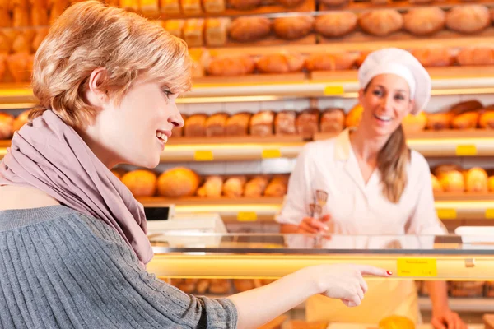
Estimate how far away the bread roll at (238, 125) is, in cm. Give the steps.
Endpoints: (225, 123), (249, 123)
Real size ≈ 17.3 cm
Size in pixels = 249 - 225 = 24 px
Focal length ≈ 540 px
Distance = focal length * real size / size in pixels = 540 * 17.3 / 24 = 389.2 cm
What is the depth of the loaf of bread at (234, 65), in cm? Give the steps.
Endpoints: (207, 67), (255, 65)
Real size ≈ 34.8 cm
Size in pixels = sqrt((255 - 207)^2 + (67 - 65)^2) = 48 px
Distance = focal length * real size / size in pixels = 540 * 34.8 / 48 = 391.5 cm
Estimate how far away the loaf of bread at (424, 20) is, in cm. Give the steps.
Endpoints: (403, 20), (445, 20)
Real size ≈ 29.4 cm
Size in pixels = 445 - 403 = 42 px
Distance = focal length * real size / size in pixels = 540 * 29.4 / 42 = 378.0 cm
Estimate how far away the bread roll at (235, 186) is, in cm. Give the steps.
Endpoints: (222, 187), (244, 187)
Real size ≈ 16.1 cm
Size in pixels = 244 - 222 = 22 px
Distance = focal length * real size / size in pixels = 540 * 16.1 / 22 = 395.2 cm
